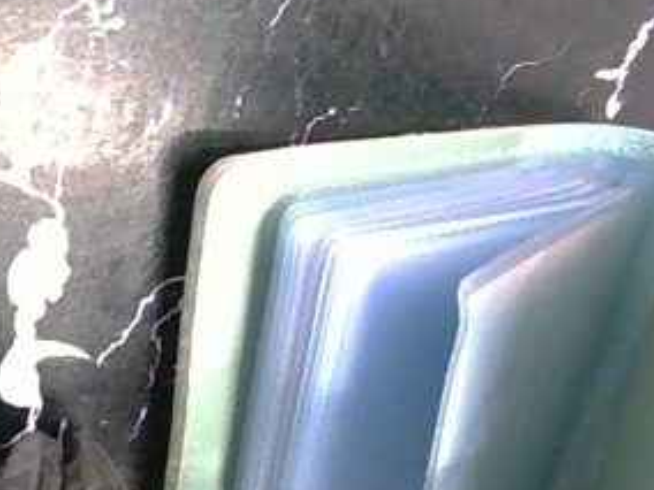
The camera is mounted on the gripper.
### Report the depth value at the spot at (286,456).
Looks like 6 in.

### Checking: how far is the spot at (632,178) from my camera right now?
Depth: 7 in.

### I'd like the distance from the camera to the spot at (420,141).
It's about 6 in away.

